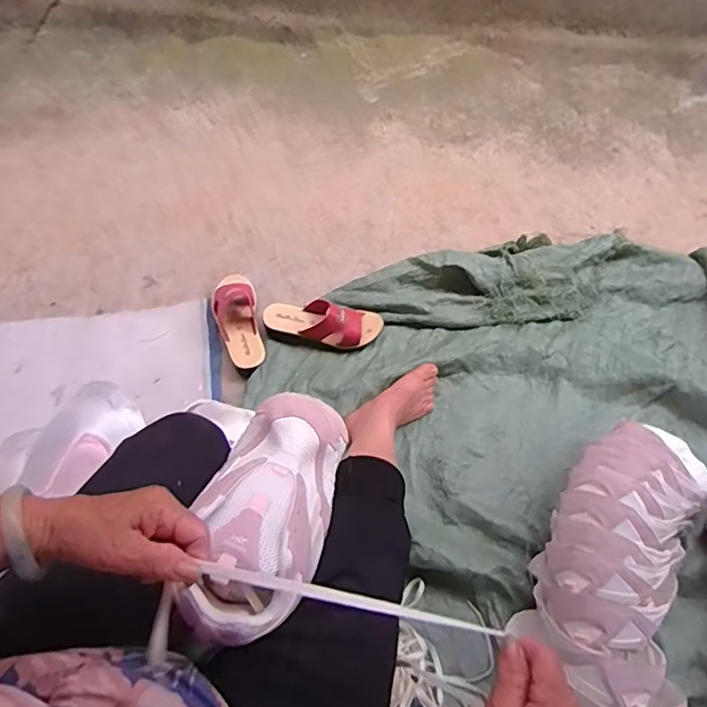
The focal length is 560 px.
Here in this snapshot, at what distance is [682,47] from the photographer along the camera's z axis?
1.845 metres

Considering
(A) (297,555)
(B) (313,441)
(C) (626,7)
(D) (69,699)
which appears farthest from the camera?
(C) (626,7)

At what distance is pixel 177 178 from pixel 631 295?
106.3cm

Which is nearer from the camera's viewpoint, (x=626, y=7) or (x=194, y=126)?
(x=194, y=126)

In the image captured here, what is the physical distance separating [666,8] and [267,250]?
178.3 centimetres

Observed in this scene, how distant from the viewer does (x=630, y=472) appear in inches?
33.34

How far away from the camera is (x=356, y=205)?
4.400ft

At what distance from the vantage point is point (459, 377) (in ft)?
3.542

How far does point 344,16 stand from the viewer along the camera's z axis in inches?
71.40

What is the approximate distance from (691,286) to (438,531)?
81.2cm

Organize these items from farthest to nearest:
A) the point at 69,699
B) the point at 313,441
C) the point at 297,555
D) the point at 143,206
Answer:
the point at 143,206
the point at 313,441
the point at 297,555
the point at 69,699

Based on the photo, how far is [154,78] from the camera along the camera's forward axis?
1534mm

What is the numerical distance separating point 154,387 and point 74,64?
1091mm

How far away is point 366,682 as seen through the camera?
1.689ft

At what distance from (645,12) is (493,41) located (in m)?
0.618

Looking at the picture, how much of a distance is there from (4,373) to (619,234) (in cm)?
128.1

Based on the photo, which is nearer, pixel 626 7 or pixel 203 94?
pixel 203 94

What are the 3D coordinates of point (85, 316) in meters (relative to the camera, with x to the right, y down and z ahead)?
(-0.522, -0.073, 1.097)

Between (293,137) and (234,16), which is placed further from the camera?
(234,16)

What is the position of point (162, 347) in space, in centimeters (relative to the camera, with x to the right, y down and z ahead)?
(-36.3, -1.1, 107.1)

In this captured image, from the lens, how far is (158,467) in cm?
55.4

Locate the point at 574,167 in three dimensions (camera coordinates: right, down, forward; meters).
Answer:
(0.582, -0.491, 1.483)

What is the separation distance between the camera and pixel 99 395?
30.29 inches
